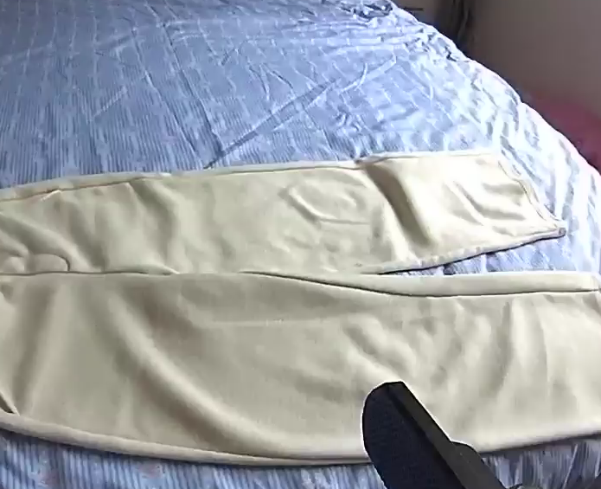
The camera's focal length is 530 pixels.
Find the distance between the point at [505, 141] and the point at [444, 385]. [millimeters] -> 602 millimeters
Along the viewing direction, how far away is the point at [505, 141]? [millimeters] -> 995 millimeters
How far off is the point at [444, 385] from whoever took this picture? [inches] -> 22.6 inches
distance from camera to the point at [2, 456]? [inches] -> 16.5 inches
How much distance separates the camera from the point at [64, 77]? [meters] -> 0.935 meters
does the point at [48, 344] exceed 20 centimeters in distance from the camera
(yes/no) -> yes
